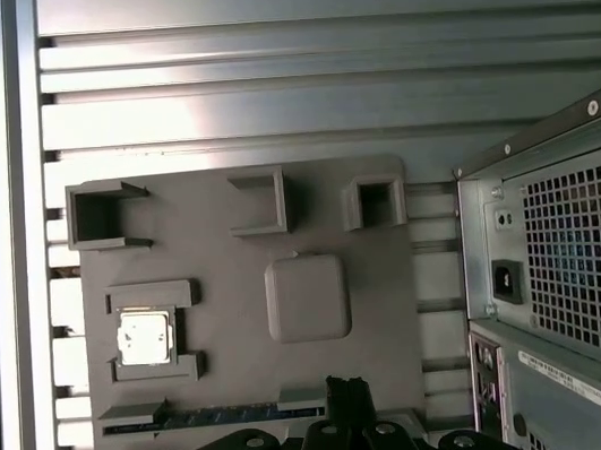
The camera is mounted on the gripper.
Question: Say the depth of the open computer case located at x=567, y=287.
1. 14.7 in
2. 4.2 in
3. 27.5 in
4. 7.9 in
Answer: 4

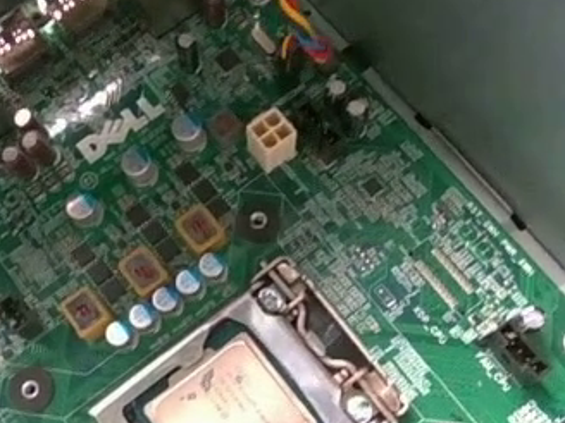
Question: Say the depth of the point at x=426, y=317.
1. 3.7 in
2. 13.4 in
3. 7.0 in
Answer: 3

